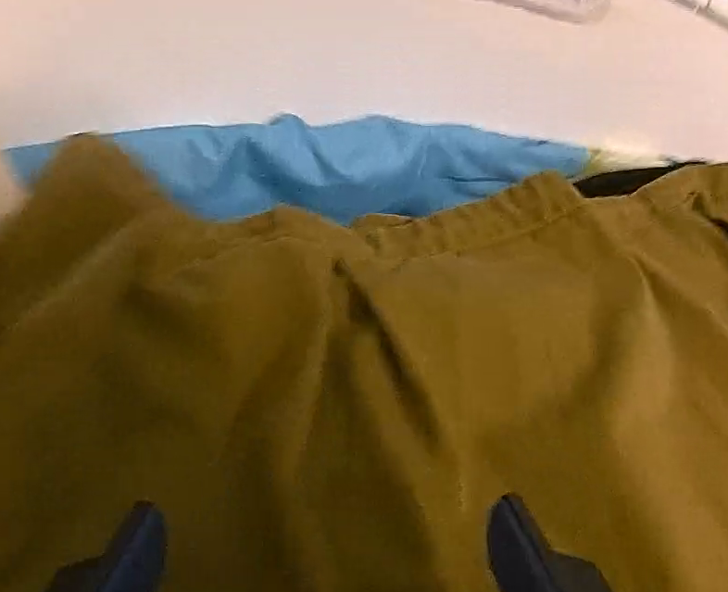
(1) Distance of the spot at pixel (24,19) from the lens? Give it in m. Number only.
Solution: 0.218
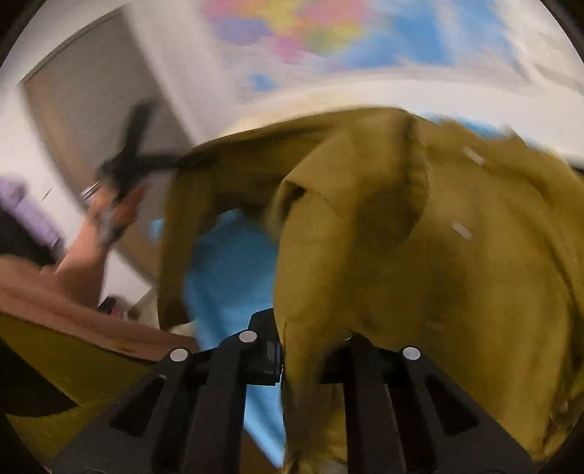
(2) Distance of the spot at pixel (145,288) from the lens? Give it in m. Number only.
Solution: 1.585
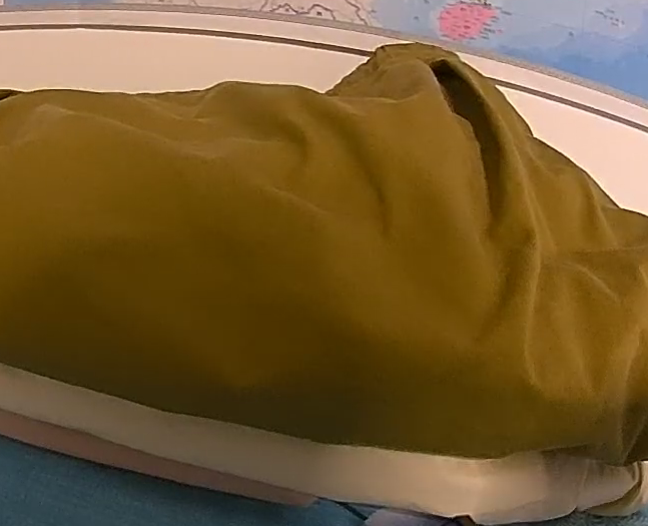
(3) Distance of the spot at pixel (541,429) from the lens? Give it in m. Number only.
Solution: 0.203
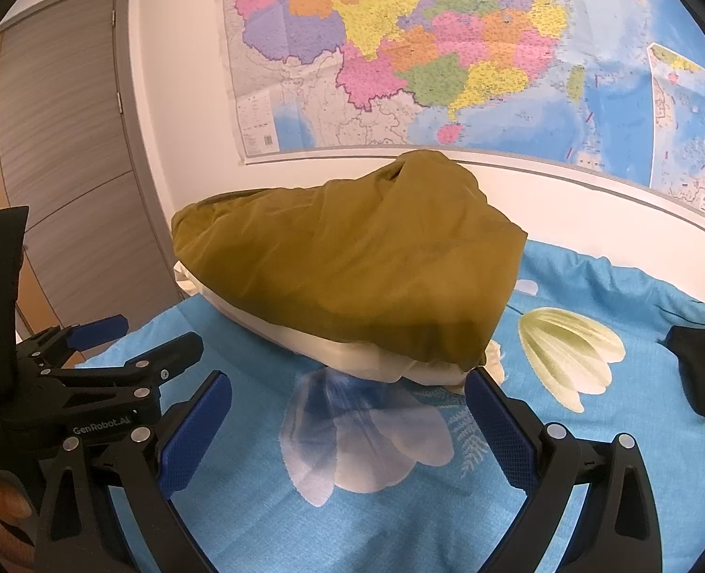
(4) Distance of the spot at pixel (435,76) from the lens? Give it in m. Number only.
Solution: 0.312
